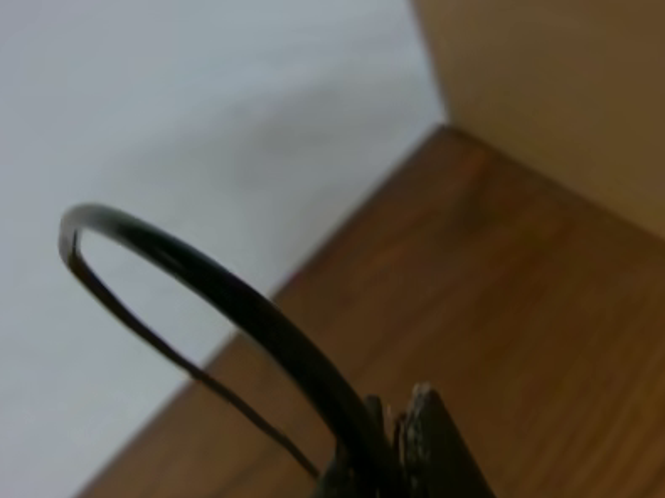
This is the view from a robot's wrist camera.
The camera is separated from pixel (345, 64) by 39.9 centimetres.
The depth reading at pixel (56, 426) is 40.5 centimetres.
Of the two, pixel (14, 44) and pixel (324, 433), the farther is pixel (324, 433).
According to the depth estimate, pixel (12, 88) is 27.9 centimetres from the camera.
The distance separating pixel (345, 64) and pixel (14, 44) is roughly 20.9 centimetres.
